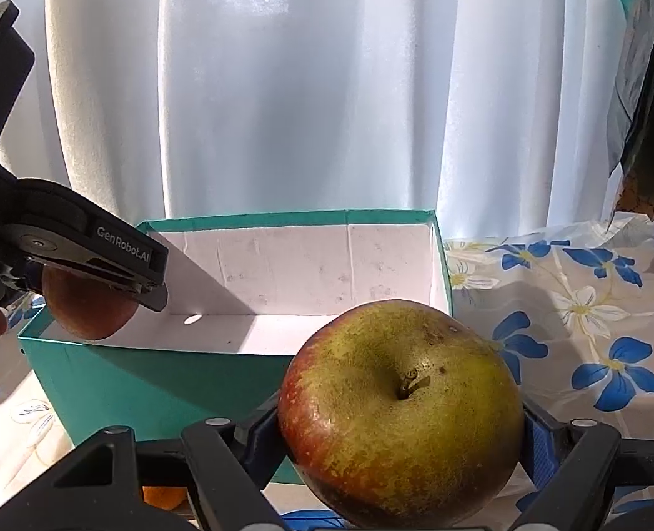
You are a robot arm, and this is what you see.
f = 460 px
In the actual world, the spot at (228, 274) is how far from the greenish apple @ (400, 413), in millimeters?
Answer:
375 mm
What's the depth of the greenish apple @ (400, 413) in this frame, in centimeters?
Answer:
9.6 cm
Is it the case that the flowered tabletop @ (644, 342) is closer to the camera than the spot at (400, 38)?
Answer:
Yes
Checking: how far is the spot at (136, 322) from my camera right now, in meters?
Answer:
0.425 m
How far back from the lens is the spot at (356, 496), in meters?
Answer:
0.092 m
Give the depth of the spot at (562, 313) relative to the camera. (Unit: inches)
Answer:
16.4 in
